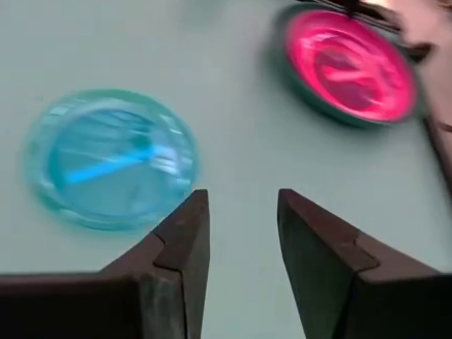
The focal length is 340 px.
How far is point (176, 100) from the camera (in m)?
0.392
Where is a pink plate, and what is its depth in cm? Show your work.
Position in the image: (350, 65)
Edge pixels: (288, 27), (413, 106)
Apparent size = √((413 - 288)² + (106 - 27)²) = 148 px
Actual size ≈ 20.6 cm
Depth = focal length · actual size / apparent size = 340 · 20.6 / 148 = 47.3 cm
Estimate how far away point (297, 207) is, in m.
0.088
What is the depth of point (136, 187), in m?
0.315
